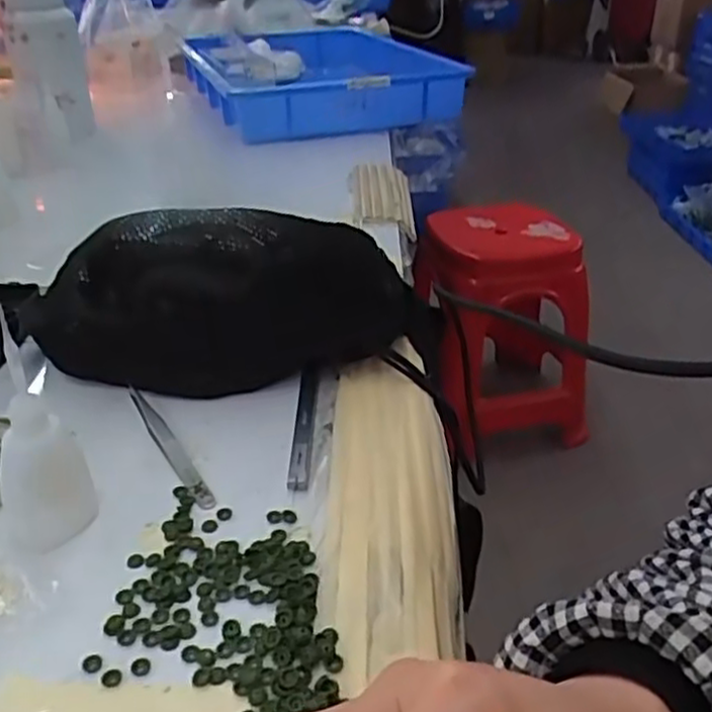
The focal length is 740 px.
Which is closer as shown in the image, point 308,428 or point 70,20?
point 308,428

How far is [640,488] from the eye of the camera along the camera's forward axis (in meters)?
1.722

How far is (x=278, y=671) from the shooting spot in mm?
314

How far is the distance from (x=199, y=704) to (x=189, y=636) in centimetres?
3.4

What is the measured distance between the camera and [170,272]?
48.8 centimetres

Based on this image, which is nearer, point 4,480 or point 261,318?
point 4,480

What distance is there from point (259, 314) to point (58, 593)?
210 mm

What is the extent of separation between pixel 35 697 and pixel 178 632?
6.1cm

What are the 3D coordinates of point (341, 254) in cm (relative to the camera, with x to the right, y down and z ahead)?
(-1.0, -6.8, 49.4)

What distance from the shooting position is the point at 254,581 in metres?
0.358

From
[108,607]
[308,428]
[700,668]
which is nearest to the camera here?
[700,668]

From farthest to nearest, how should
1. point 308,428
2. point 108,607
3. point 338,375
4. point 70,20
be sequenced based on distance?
point 70,20
point 338,375
point 308,428
point 108,607

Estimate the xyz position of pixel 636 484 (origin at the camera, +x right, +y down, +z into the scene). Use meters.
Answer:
(0.652, 0.300, 1.725)

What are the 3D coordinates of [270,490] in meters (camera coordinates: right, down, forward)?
(-0.048, 0.075, 0.415)

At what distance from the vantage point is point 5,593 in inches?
13.73

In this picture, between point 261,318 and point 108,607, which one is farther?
point 261,318

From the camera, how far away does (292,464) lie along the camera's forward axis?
42.3 cm

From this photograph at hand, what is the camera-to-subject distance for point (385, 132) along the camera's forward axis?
3.595ft

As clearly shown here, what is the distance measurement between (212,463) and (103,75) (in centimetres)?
116.9

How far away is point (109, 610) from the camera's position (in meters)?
0.344

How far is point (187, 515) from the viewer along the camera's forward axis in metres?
0.397

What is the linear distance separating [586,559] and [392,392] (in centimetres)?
135.7

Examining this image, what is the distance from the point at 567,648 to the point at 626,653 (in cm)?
2.1
